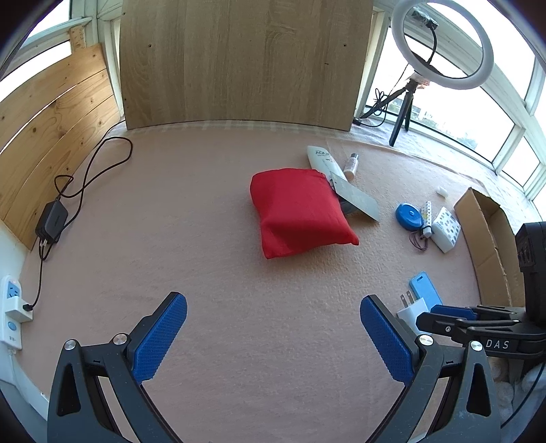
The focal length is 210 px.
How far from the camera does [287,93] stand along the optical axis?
37.7 centimetres

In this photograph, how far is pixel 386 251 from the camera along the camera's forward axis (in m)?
0.255

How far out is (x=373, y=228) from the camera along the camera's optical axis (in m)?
0.276

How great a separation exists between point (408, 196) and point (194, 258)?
36.9 centimetres

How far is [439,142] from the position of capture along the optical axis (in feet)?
1.791

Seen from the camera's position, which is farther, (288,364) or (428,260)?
(428,260)

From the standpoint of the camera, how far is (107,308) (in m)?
0.176

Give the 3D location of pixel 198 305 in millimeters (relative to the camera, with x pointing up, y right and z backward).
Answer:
(-76, -78, -198)

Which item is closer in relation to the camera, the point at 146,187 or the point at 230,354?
the point at 230,354

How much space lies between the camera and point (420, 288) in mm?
222

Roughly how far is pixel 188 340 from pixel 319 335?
13.1 centimetres

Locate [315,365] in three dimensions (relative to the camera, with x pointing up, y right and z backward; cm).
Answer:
(-13.1, 4.0, -17.3)

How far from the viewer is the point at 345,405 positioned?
0.483 ft

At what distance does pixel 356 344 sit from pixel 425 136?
0.728m

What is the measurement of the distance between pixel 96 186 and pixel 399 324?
1.496ft

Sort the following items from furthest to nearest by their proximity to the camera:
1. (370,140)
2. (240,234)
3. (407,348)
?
1. (370,140)
2. (240,234)
3. (407,348)

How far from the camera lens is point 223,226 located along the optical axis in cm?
25.6

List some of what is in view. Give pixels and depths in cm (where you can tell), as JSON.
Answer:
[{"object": "charger", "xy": [411, 312], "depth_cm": 18.1}, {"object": "power adapter", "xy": [51, 222]}, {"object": "ring light", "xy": [442, 44]}, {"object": "pouch", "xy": [297, 211], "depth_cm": 21.5}]
